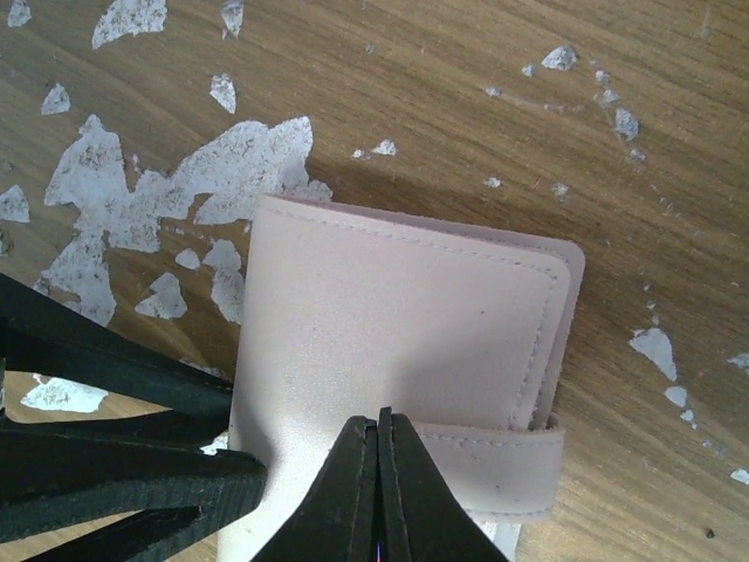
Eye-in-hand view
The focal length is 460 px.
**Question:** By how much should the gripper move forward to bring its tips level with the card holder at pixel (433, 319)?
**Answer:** 10 mm.

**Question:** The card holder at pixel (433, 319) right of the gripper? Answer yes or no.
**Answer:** Yes.

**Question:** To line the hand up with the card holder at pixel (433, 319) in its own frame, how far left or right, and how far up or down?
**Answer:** 11 mm right / 23 mm up.

